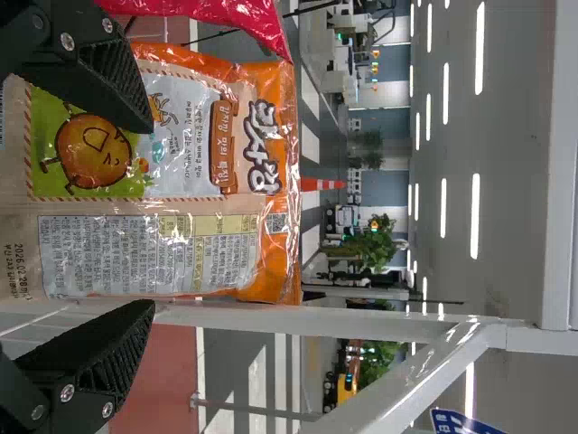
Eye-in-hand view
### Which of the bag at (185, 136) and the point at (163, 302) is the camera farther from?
The point at (163, 302)

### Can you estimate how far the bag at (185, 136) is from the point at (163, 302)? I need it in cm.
About 13.2 centimeters

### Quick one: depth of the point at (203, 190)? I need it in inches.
About 8.0 inches

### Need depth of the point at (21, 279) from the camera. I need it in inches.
About 7.0 inches

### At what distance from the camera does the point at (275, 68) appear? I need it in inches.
About 9.3 inches

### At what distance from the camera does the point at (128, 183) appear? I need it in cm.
About 18.4 centimeters

